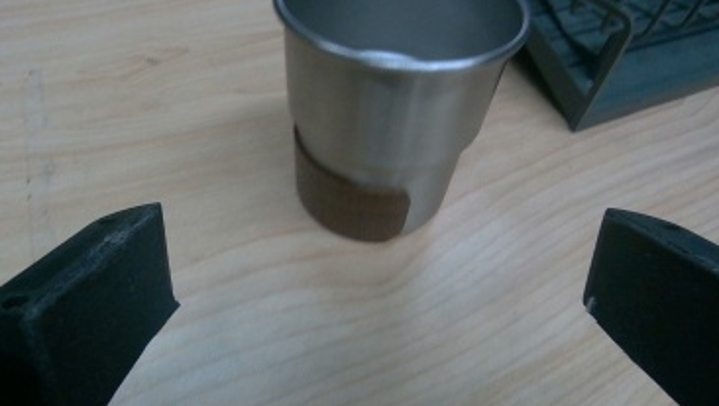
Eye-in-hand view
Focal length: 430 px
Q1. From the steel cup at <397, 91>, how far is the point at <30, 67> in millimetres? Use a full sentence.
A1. In the real scene, the steel cup at <397, 91> and the point at <30, 67> are separated by 232 mm, point to point.

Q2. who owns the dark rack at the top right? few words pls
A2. can't tell from the photo

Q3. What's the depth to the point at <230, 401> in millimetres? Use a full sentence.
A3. In this image, the depth of the point at <230, 401> is roughly 132 mm.

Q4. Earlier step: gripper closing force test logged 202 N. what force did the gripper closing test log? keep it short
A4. 202 N

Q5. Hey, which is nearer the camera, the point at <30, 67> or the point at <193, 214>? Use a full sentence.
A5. Between the point at <30, 67> and the point at <193, 214>, the lens is nearest to the point at <193, 214>.

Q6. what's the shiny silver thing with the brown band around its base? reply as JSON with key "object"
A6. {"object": "metal cup"}

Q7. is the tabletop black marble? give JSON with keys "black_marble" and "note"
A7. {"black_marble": false, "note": "it's a light wood-grain surface"}

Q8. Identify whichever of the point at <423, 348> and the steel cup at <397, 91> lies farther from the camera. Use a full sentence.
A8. Of the two, the point at <423, 348> and the steel cup at <397, 91>, the farther is the point at <423, 348>.

